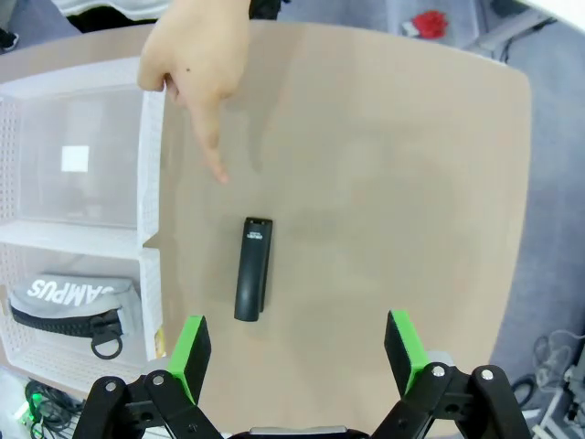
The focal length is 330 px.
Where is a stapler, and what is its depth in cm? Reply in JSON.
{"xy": [254, 267], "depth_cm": 36.1}
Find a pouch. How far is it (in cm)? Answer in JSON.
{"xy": [63, 295], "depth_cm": 37.2}
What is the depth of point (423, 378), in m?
0.094
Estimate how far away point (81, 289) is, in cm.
38.2
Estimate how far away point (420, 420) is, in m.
0.078
